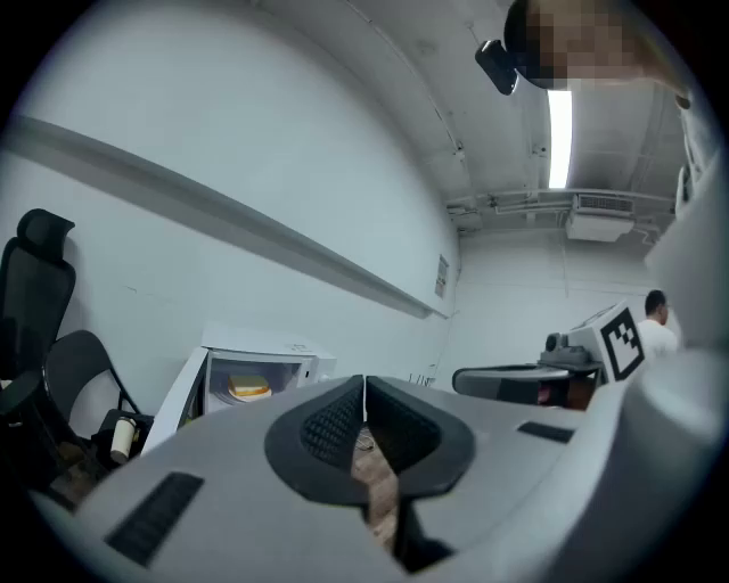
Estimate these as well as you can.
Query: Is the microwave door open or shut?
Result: Open
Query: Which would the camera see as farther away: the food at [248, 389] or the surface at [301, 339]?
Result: the surface at [301, 339]
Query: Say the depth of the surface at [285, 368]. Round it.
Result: 61 centimeters
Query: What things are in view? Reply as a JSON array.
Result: ["gripper jaws", "microwave", "office chair", "folding chair", "cup", "marker cube", "ceiling light", "air conditioner", "people"]
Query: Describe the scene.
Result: A fisheye view from a gripper with dark jaws shows a white-walled room with pipes and a bright strip light on the ceiling. Black chairs and a white microwave are on the left, while a cube with a black-and-white marker is on the right. One person leans in at the top right and another stands in the background.
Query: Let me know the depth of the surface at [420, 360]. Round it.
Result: 228 centimeters
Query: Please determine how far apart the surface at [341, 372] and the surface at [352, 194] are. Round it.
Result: 134 centimeters
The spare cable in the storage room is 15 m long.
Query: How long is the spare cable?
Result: The spare cable is 15 m long.
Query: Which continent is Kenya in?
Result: Africa
